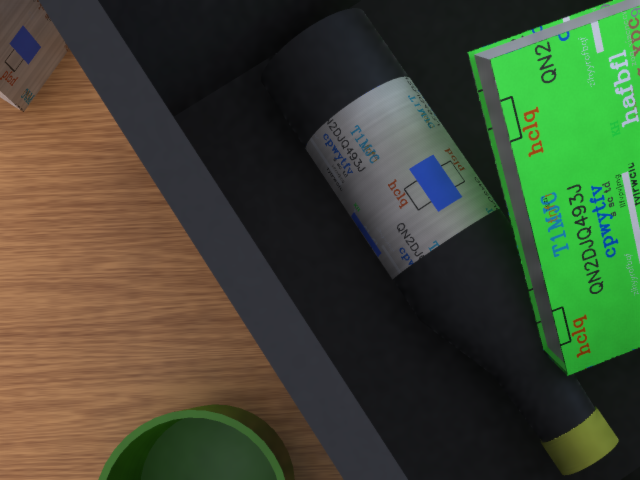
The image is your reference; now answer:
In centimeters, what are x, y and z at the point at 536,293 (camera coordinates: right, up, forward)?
(9.3, -2.3, 39.4)

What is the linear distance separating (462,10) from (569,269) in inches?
6.85

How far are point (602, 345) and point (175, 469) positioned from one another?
0.685 ft

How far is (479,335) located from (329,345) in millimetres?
82

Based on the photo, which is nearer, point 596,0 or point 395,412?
point 395,412

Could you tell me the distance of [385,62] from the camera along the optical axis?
421 millimetres

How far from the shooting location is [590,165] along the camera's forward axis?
0.36 m

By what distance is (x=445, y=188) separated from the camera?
0.41 metres

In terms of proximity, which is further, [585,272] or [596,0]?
[596,0]

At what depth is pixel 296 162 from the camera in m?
0.47

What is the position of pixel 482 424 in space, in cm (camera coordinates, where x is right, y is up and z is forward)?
(7.9, -9.0, 44.7)

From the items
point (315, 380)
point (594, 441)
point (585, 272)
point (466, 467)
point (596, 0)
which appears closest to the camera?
point (315, 380)

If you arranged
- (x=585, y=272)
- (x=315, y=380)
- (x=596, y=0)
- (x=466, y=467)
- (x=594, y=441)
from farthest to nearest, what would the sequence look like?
(x=596, y=0) → (x=466, y=467) → (x=594, y=441) → (x=585, y=272) → (x=315, y=380)

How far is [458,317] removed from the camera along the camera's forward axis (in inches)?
15.93

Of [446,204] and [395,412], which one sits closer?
[446,204]

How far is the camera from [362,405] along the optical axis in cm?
44.8

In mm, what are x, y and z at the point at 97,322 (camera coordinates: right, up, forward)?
(-111, -41, 458)

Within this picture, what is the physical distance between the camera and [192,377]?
17.89 inches

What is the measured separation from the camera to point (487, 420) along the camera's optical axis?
1.468 feet

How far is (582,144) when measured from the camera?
35.4cm

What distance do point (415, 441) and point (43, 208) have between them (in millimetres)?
221

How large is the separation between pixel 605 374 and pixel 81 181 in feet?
0.92

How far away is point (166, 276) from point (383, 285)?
10.9cm
